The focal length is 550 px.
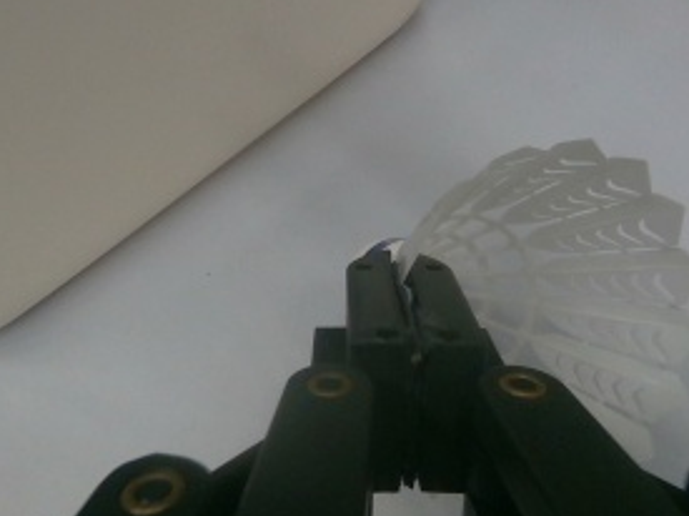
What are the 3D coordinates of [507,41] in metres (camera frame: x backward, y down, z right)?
(-0.229, -0.090, 0.068)

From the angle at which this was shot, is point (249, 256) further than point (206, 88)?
Yes

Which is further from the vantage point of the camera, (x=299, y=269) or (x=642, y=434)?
(x=299, y=269)

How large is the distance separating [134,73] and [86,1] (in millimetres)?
24

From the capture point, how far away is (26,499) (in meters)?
0.163

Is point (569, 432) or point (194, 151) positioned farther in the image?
point (194, 151)

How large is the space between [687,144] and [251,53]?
0.158 meters

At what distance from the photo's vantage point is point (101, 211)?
0.564 feet

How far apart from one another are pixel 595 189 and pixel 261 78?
0.363 ft

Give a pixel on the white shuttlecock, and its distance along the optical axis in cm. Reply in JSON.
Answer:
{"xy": [572, 281], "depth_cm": 15.9}

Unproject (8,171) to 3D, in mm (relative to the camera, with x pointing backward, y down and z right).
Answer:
(-139, -22, -86)

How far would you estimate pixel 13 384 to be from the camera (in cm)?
17.9

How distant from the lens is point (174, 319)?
0.185 metres

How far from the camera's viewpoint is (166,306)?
0.187 m

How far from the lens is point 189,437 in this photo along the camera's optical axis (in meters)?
0.168

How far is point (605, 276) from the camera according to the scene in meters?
0.158

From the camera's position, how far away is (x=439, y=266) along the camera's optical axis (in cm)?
11.7

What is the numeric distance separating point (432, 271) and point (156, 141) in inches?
4.01
